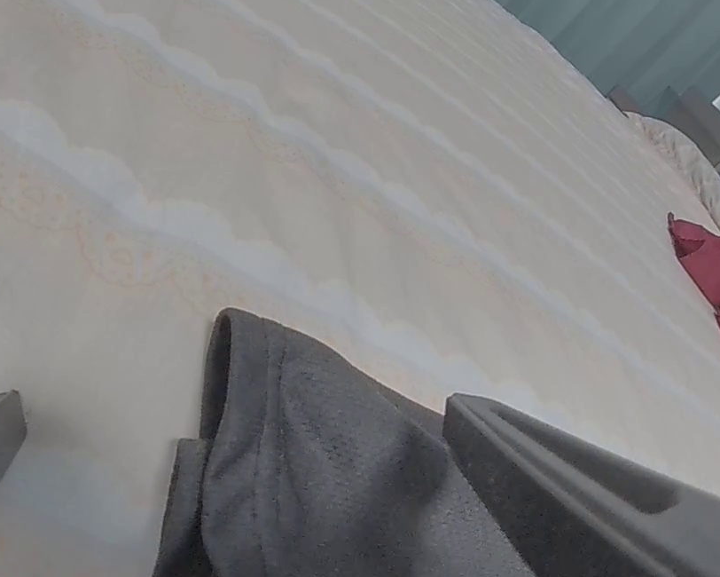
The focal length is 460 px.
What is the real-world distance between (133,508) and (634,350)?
0.318 metres

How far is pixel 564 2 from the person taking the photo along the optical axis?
1.271 metres

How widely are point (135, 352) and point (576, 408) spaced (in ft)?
0.655

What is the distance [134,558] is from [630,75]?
1870 mm

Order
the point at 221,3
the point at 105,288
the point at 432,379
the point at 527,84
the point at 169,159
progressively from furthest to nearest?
the point at 527,84, the point at 221,3, the point at 432,379, the point at 169,159, the point at 105,288

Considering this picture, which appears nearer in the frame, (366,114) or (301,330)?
(301,330)

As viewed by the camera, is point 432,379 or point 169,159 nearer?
point 169,159

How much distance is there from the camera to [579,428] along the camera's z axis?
0.214 metres

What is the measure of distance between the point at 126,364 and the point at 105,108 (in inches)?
3.36

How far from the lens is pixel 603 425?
0.753ft

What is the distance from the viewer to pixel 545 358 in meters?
0.222

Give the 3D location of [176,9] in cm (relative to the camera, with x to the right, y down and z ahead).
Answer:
(-8.1, -12.9, 17.5)

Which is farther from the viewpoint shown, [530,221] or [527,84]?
[527,84]

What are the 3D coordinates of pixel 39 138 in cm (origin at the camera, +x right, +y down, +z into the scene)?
(-8.9, -4.0, 10.3)

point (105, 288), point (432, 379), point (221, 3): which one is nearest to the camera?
point (105, 288)

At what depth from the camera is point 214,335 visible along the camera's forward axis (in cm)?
11.5

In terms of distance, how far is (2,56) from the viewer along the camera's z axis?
4.08 inches

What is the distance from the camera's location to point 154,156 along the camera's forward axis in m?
0.129

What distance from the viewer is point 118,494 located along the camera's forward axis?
0.084 meters

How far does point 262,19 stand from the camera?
8.63 inches

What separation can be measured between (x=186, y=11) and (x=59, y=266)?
15.4 cm

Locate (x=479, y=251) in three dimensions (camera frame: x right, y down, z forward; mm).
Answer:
(58, -17, 230)

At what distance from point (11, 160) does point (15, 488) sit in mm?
83
